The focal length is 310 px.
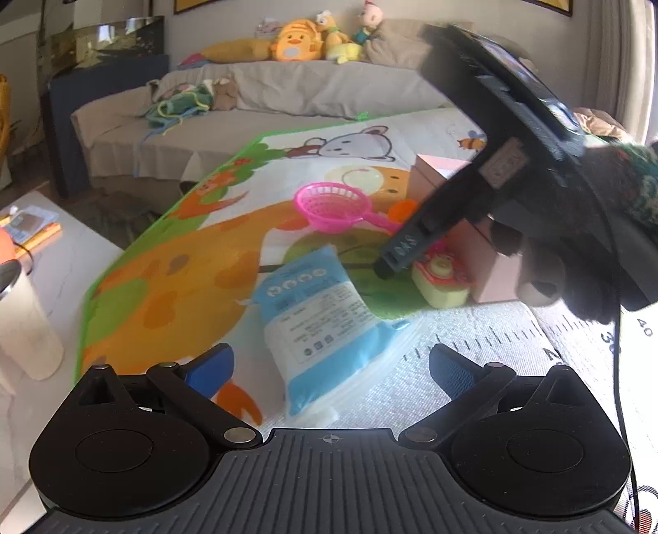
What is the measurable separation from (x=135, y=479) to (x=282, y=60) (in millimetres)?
1684

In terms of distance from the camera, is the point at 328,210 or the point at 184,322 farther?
the point at 328,210

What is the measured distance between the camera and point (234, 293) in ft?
0.798

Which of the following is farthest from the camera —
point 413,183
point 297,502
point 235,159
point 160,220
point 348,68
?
point 348,68

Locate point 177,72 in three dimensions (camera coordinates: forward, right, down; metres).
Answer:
(1.495, -0.978, -1.275)

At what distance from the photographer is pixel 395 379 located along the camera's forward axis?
185 mm

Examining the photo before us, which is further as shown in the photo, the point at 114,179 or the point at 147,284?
the point at 114,179

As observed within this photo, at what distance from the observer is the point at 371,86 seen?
1.133m

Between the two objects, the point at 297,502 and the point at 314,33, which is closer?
the point at 297,502

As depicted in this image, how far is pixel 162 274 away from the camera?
1.004 feet

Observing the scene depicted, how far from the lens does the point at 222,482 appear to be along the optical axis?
0.045 m

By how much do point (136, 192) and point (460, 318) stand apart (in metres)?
1.469

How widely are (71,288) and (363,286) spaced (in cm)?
48.1

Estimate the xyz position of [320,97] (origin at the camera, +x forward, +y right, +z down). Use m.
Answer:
(1.258, -0.042, -0.797)

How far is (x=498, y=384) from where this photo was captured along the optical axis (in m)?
0.077

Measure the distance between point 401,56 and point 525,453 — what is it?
1362mm

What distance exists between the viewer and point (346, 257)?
0.286m

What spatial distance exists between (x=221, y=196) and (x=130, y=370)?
1.225ft

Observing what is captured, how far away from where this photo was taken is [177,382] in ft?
0.265

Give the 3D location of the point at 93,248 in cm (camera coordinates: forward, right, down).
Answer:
(47.5, -46.6, -4.4)

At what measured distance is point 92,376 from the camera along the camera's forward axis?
73mm

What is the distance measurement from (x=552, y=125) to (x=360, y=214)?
225mm

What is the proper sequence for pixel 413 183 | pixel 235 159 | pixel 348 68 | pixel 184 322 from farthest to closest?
pixel 348 68, pixel 235 159, pixel 413 183, pixel 184 322
